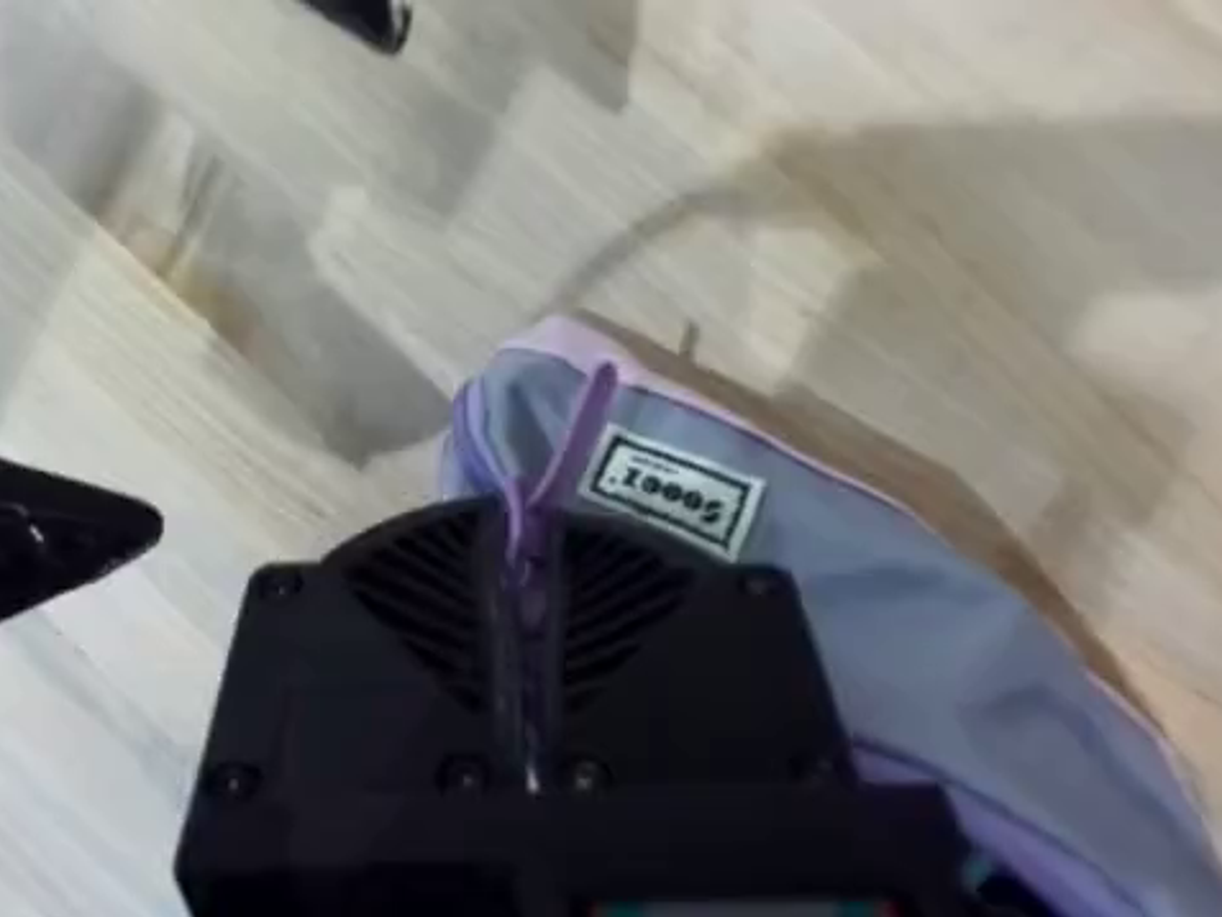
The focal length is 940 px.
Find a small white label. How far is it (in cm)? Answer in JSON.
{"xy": [662, 485], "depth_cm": 21.8}
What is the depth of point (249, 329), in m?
0.303
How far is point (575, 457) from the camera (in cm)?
21.6
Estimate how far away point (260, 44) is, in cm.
28.2
